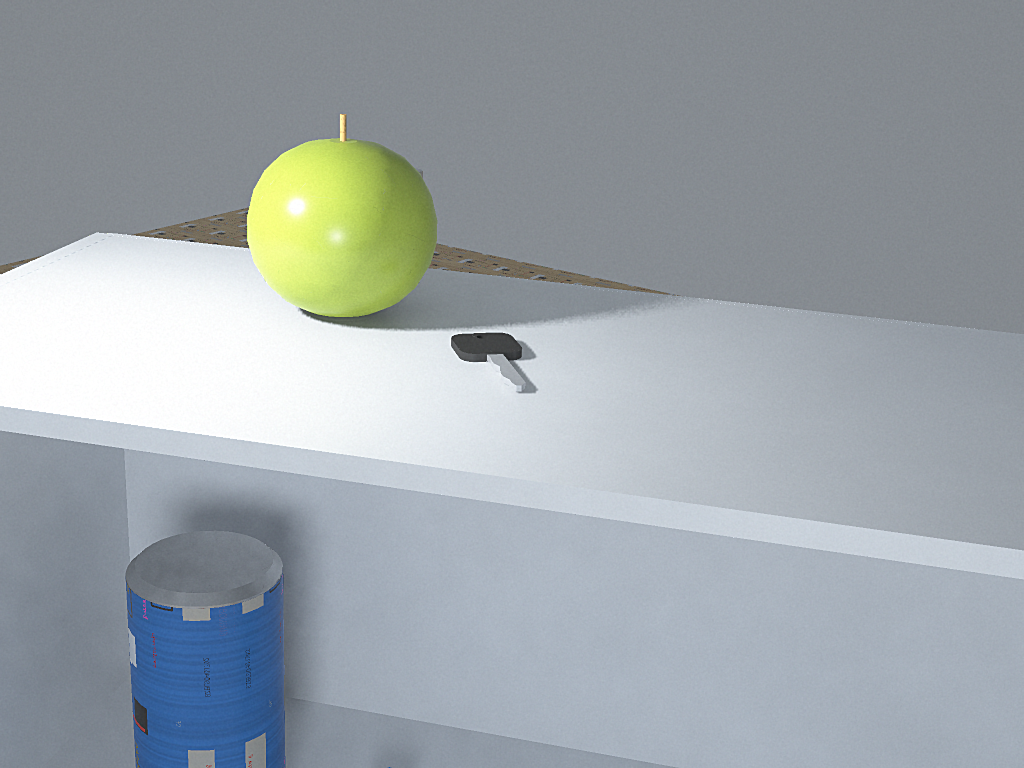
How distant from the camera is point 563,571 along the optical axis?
66.6 cm

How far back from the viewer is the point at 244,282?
1.978 feet

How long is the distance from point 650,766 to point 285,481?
0.738ft

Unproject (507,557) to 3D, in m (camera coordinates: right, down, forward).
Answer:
(-0.002, 0.082, 0.671)

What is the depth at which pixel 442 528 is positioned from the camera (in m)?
0.68

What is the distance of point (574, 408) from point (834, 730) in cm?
27.0

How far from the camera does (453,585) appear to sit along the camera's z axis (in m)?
0.68

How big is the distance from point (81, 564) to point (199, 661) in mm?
123

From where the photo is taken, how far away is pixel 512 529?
2.184ft

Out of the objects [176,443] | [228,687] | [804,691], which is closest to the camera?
[176,443]

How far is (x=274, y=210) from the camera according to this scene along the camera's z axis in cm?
53.0

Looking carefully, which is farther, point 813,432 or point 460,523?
point 460,523

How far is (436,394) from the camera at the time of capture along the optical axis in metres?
0.49

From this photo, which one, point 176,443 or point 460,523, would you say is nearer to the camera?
point 176,443

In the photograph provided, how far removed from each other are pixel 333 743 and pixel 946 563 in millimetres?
382

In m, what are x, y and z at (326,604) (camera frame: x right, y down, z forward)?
(-0.092, 0.110, 0.704)

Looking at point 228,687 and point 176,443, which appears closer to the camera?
point 176,443

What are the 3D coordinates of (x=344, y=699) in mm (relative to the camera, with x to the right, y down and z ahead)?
(-85, 161, 721)

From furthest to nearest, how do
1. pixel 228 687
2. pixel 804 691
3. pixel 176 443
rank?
pixel 804 691
pixel 228 687
pixel 176 443

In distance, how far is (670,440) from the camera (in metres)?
0.46

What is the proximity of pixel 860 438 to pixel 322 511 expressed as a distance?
1.007ft

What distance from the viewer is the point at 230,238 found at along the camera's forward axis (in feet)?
20.19

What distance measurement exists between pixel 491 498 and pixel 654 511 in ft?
0.16
